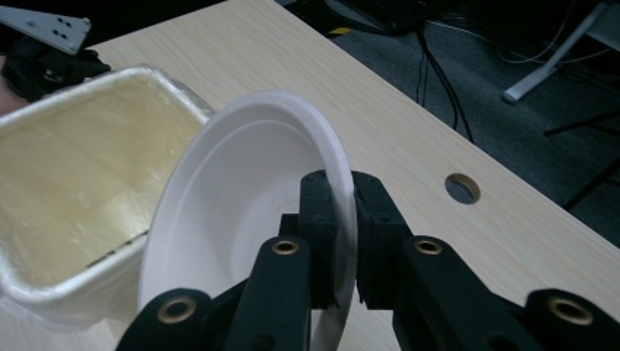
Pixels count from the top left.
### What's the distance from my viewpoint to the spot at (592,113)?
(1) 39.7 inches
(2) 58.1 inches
2

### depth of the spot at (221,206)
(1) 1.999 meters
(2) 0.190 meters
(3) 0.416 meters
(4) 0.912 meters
2

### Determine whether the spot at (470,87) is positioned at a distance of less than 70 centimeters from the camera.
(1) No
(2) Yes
1

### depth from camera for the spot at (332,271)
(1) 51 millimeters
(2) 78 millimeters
2

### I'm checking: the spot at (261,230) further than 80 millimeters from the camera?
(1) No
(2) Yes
2

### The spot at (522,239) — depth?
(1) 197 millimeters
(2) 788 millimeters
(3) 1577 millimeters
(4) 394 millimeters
4

